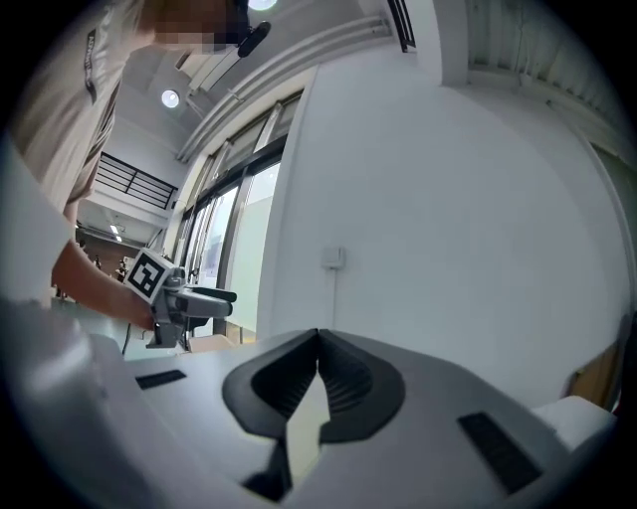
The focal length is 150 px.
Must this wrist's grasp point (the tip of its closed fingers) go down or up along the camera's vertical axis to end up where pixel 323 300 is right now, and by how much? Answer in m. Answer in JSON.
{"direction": "down", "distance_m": 0.123}

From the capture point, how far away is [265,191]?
4.869 ft

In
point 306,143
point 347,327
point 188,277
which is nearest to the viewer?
point 347,327

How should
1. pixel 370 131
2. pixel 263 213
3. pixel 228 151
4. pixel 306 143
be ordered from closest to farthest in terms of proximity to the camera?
pixel 370 131, pixel 306 143, pixel 263 213, pixel 228 151

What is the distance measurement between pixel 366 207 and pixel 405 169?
236 millimetres

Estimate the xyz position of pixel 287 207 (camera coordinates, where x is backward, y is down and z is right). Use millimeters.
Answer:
(-745, -239, -167)

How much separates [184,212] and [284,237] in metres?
3.96

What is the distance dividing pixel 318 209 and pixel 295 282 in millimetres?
338

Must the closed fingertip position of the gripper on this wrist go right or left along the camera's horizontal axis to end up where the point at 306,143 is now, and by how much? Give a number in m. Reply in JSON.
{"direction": "left", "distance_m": 0.079}

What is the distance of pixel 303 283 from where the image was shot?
23.69 inches

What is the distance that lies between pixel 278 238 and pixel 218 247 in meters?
1.34

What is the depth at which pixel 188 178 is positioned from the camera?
3.03m

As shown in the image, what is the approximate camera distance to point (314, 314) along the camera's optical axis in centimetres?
54.9

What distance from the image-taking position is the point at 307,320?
1.818ft

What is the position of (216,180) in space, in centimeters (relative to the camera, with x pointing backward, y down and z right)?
(-204.7, -120.9, -169.8)

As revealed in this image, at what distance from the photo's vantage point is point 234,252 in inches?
56.85

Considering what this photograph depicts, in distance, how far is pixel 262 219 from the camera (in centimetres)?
132.8

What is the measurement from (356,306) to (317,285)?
0.559 ft

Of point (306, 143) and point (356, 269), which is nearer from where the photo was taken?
point (356, 269)

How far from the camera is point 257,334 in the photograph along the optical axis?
0.62 m

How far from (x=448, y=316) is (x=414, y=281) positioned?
155 millimetres

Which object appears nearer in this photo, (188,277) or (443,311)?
(443,311)

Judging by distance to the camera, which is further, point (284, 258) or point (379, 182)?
point (284, 258)

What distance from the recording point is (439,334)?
0.35 meters

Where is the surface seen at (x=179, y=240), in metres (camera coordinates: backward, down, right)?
(-2.686, -0.310, -3.189)

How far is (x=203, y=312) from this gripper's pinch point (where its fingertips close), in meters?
0.20

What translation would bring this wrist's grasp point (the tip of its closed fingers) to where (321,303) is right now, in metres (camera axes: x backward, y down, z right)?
(-0.440, 0.135, 0.016)
